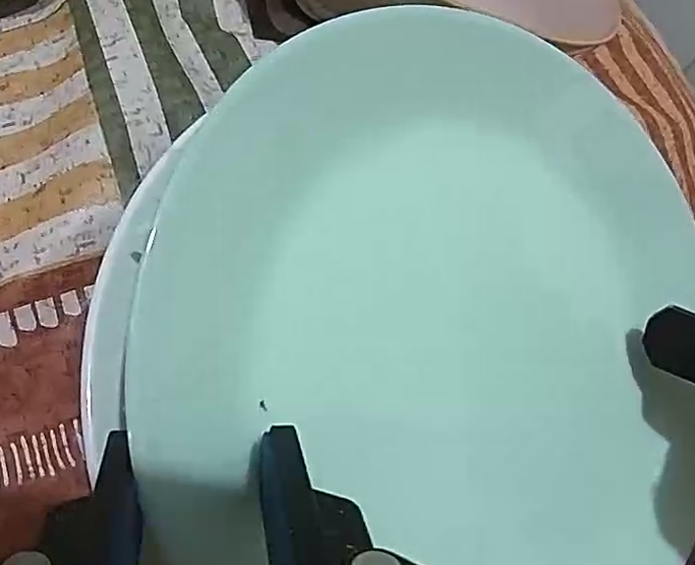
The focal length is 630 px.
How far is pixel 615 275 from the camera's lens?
0.187 m

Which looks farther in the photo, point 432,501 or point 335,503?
point 432,501

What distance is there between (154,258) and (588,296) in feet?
0.425

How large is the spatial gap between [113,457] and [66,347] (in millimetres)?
59

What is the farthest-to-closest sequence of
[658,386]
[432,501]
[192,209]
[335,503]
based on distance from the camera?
[658,386]
[432,501]
[192,209]
[335,503]

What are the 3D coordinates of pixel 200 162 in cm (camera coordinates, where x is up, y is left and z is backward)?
(2.4, 2.8, -11.8)

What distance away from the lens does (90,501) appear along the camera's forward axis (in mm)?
88

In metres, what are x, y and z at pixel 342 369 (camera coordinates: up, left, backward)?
(-0.019, 0.001, -0.141)

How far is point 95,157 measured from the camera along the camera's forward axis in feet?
0.524

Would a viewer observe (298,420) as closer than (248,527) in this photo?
No

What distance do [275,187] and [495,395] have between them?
7.8 cm

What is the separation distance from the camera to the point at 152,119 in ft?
0.547

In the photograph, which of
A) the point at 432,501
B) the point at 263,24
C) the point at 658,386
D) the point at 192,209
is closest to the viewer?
the point at 192,209

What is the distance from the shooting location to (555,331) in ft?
0.568

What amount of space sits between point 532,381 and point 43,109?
0.161 metres

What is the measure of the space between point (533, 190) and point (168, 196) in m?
0.108

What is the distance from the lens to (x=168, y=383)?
111mm

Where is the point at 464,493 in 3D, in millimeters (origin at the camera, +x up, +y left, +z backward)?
(-51, -31, -148)

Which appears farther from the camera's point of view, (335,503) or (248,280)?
(248,280)

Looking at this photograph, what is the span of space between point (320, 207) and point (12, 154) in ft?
0.305

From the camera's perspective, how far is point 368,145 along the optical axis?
0.491 ft

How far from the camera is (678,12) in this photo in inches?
45.03

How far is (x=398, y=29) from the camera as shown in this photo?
0.473 feet
